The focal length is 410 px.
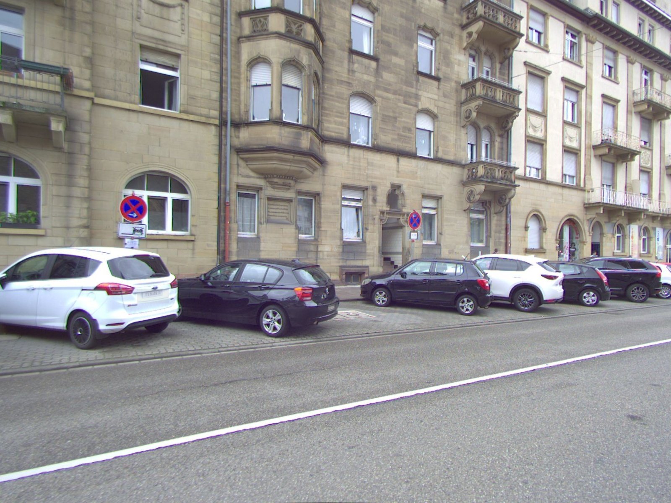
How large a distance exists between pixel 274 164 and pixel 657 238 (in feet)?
102

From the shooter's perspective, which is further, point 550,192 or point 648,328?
point 550,192

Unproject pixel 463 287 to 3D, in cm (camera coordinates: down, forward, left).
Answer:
(96, 1149, -354)

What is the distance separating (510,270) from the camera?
1290 centimetres

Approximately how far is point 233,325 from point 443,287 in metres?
6.03

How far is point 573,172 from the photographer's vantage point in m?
25.3

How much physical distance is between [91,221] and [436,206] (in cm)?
1387

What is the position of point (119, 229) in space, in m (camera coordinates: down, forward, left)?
(-0.49, 9.43, 4.95)

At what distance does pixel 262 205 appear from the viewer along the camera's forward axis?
47.6 feet

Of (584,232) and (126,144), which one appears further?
(584,232)

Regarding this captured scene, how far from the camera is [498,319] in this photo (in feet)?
35.9

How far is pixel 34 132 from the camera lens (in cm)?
1075

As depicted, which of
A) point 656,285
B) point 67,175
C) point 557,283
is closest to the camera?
point 67,175

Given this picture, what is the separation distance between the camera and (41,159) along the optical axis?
10.8 meters

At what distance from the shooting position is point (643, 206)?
27718mm

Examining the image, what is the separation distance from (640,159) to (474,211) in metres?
17.6

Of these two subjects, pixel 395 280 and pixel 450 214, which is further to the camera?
pixel 450 214

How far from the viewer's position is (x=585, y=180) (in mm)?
25592

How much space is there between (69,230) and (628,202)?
30.4 meters

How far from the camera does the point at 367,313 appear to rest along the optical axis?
10.7m

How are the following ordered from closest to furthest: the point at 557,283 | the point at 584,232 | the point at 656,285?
1. the point at 557,283
2. the point at 656,285
3. the point at 584,232

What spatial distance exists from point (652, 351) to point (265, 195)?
38.0 feet

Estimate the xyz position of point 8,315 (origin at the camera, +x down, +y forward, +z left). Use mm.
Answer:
(1082, 7156, 5710)
